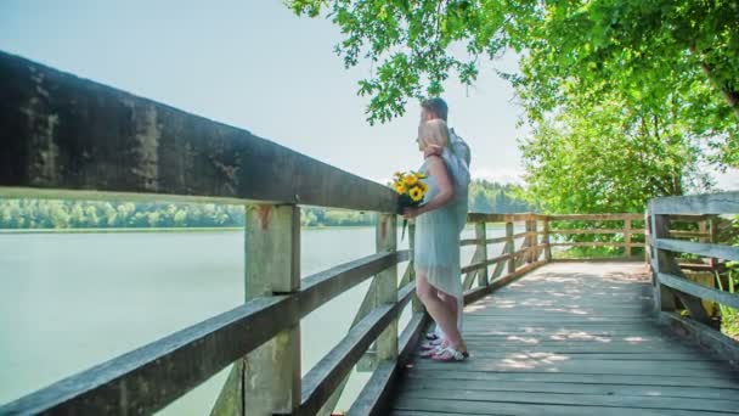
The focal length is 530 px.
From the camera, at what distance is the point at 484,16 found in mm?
9562

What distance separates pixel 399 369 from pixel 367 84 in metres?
6.96

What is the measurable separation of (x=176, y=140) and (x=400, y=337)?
9.09 ft

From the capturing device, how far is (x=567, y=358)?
3.50 m

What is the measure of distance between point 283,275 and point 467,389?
179 cm

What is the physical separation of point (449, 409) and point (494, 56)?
932 cm

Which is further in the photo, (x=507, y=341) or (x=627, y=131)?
(x=627, y=131)

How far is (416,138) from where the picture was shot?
3285mm

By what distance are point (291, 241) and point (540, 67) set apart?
10.1 m

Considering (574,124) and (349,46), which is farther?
(574,124)

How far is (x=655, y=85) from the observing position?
7703mm

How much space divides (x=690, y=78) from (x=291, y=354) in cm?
969

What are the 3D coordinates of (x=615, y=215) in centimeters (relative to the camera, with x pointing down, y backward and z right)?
(18, -1198, 551)

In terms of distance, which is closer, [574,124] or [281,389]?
[281,389]

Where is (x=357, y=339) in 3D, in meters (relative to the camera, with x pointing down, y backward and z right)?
(0.54, -2.17, -0.05)

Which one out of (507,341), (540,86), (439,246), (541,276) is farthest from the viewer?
(540,86)

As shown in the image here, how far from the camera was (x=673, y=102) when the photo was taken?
452 inches

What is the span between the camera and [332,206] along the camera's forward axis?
5.73 feet

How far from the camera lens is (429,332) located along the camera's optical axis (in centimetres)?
404

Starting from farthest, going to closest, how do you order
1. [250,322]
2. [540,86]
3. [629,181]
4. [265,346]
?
[629,181], [540,86], [265,346], [250,322]

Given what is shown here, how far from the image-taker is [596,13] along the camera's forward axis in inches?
213

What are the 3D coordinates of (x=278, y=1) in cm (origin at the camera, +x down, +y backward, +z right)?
(-407, -1056, -179)

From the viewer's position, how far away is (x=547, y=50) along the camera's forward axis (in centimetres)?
807
